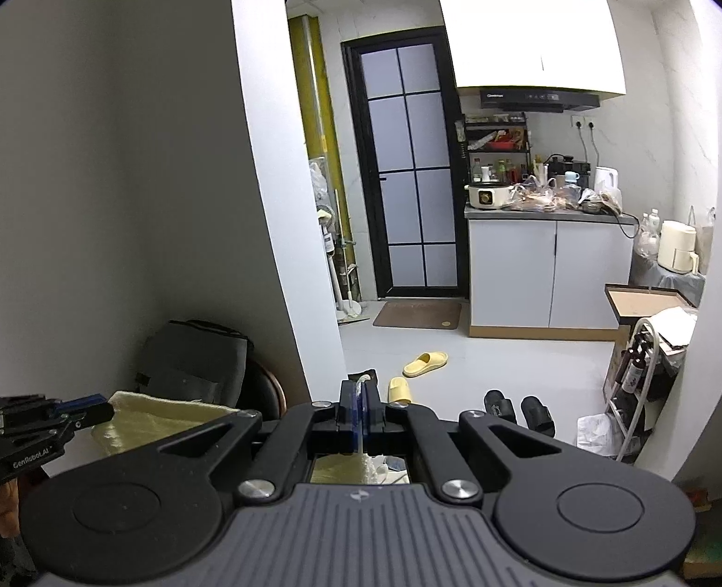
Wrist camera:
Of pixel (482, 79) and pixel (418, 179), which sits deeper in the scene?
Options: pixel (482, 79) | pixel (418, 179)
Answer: pixel (418, 179)
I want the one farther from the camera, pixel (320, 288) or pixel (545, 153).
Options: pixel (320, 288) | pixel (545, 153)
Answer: pixel (545, 153)
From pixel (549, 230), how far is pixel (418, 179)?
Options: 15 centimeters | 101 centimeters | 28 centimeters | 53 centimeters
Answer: 101 centimeters
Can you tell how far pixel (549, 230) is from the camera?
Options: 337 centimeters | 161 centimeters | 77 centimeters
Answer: 161 centimeters
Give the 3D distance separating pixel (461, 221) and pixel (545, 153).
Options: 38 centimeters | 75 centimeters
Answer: 75 centimeters
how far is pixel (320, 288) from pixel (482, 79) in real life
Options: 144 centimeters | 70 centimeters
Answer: 144 centimeters
